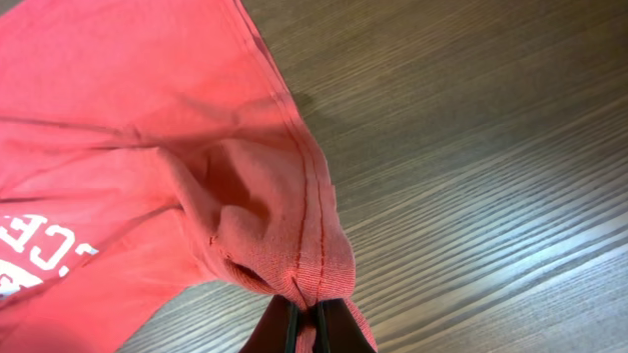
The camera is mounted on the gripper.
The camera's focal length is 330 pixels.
**Question:** I'm wondering how far point (270, 104) is from point (104, 227). Use cm. Round it. Leave out the unit.
**Answer:** 21

**Question:** Let me know the depth of point (478, 240). Use cm. Round it. Leave out the unit.
**Answer:** 33

**Question:** I want to know how far point (240, 84) is from the camera. Use cm. Round it. Leave out the unit.
**Answer:** 32

**Question:** Quick one: depth of point (350, 102), in cm? Round it. Leave out the unit.
**Answer:** 32

